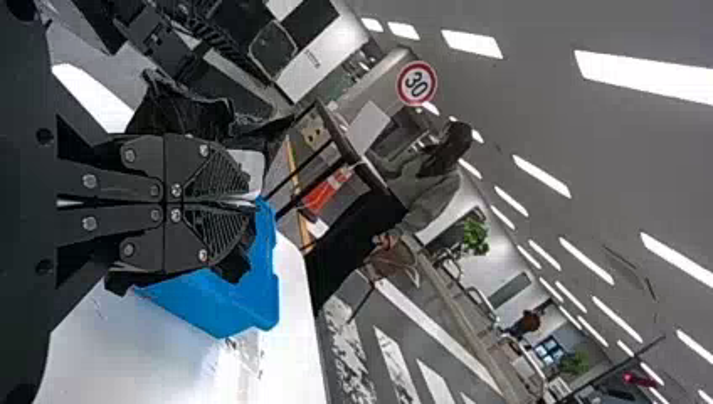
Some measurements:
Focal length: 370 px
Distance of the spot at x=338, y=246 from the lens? 84.5 in
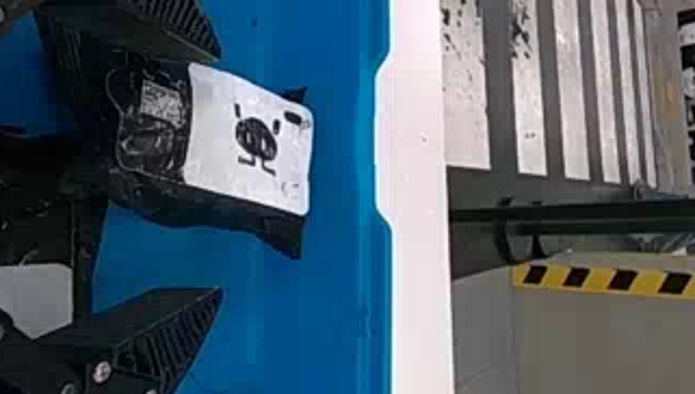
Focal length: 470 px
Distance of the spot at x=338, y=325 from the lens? 9.1 in
